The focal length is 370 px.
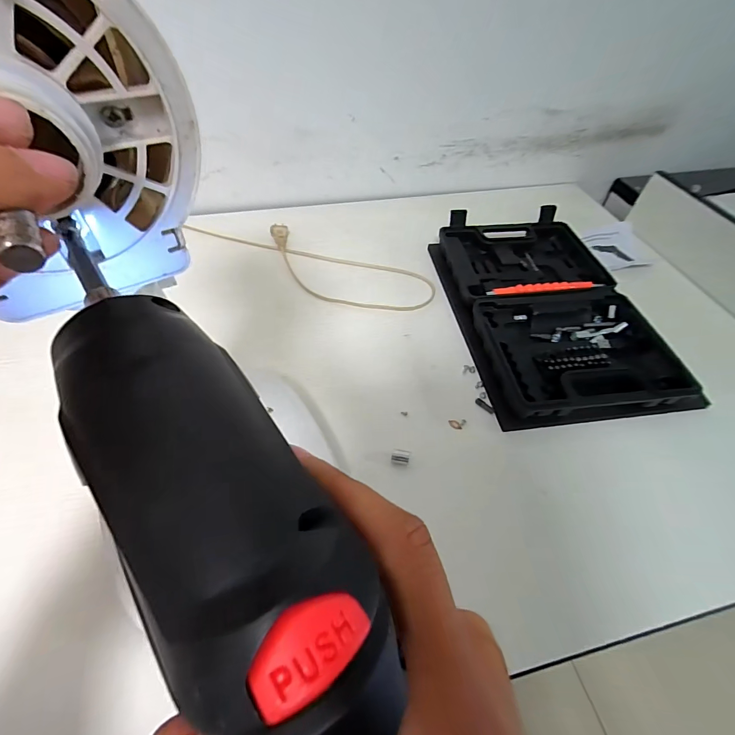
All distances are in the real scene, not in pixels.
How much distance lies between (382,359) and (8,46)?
0.390m

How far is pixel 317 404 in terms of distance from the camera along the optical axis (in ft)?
1.374

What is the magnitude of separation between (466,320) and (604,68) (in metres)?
0.485

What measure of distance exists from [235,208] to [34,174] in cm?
64.2

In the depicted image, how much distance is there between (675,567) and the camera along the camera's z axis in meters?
0.738

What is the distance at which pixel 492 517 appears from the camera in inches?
14.62

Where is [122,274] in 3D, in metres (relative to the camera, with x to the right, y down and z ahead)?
(-0.099, -0.038, 0.151)

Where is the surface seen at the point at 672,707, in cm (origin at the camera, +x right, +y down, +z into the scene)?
(76.7, 85.6, 94.1)

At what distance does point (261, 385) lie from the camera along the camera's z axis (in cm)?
39.4

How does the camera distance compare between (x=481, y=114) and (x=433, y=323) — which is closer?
(x=433, y=323)

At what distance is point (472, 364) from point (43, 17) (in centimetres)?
42.5

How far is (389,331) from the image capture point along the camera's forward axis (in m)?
0.493

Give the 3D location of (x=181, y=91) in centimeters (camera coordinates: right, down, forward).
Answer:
(-6.2, -9.1, 12.4)

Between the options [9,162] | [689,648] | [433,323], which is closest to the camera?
[9,162]

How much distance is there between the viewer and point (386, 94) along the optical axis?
0.592 meters

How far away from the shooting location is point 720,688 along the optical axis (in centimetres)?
84.8

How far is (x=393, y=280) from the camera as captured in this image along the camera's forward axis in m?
0.550

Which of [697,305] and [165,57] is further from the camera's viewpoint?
[697,305]

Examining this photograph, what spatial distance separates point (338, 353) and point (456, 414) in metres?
0.161

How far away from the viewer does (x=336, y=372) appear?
17.75 inches

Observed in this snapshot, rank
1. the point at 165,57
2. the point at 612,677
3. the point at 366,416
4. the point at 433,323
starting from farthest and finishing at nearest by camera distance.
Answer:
the point at 612,677
the point at 433,323
the point at 366,416
the point at 165,57

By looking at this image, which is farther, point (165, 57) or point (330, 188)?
point (330, 188)
